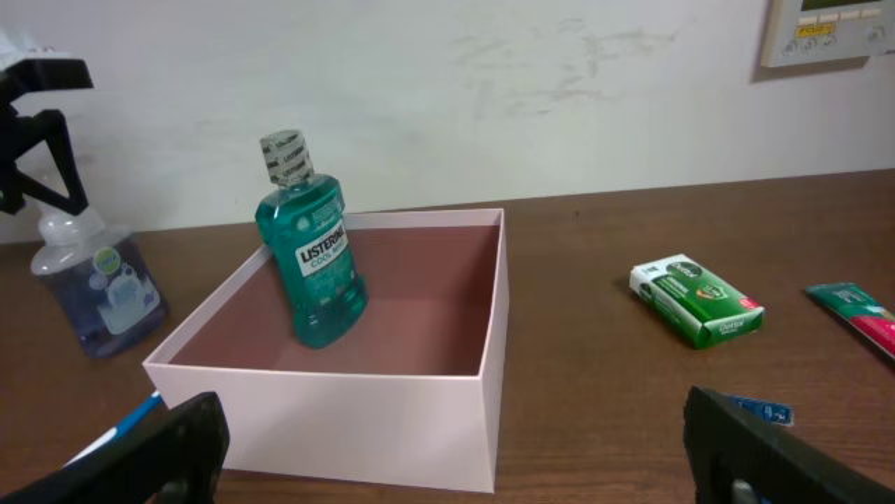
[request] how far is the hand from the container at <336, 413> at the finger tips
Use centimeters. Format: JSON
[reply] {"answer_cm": 16.3}
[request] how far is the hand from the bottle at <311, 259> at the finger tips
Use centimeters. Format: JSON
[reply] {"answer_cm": 28.0}
